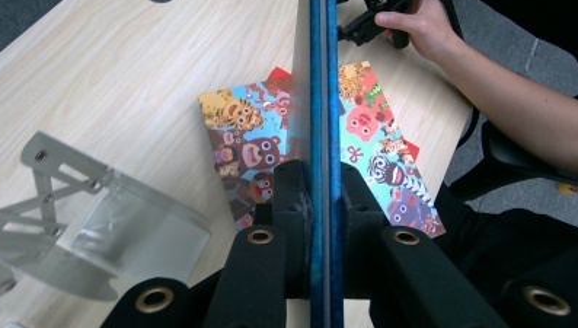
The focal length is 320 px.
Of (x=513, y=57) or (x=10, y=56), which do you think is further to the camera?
(x=513, y=57)

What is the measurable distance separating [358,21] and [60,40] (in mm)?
408

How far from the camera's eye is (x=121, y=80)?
42.0 cm

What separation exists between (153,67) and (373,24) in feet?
1.031

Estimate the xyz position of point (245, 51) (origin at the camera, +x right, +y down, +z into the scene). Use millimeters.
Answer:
(-65, -167, 471)

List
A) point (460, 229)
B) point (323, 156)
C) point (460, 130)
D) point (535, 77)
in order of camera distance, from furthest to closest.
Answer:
point (535, 77), point (460, 229), point (460, 130), point (323, 156)

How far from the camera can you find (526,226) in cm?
53.1

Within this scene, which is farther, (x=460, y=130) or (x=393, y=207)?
(x=460, y=130)

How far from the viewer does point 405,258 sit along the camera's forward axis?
0.064 metres

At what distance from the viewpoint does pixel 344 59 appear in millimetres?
504

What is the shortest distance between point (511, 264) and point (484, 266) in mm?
37

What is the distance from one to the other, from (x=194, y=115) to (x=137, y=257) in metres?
0.191

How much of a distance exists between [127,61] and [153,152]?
0.446ft

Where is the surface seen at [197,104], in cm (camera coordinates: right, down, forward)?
(-12.6, -8.2, 43.3)

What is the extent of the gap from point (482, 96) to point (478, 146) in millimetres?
1005

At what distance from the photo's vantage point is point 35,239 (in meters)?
0.291

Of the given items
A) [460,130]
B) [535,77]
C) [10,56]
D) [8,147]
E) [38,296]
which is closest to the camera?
[38,296]

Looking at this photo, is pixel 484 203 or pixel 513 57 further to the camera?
pixel 513 57

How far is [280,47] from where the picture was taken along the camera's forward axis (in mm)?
486

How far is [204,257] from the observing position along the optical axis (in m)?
0.380

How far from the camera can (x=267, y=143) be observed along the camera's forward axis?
0.404 meters

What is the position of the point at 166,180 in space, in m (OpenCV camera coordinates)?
(-0.154, 0.020, 0.396)

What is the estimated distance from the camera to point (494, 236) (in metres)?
0.528
